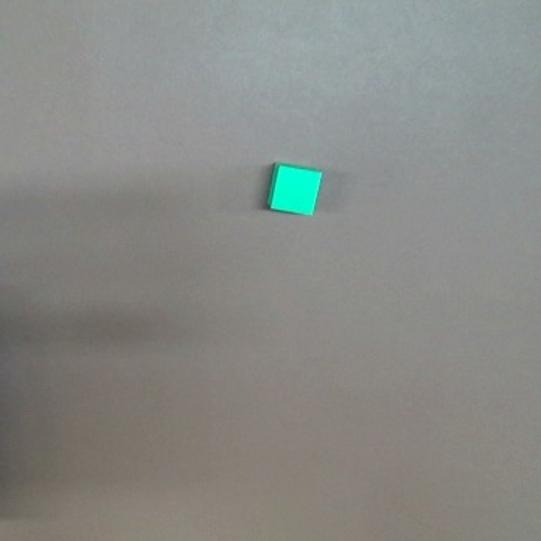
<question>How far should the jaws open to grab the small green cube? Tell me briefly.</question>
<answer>roughly 3.7 centimeters</answer>
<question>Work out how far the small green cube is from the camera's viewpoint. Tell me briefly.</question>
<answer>About 48.9 centimeters.</answer>
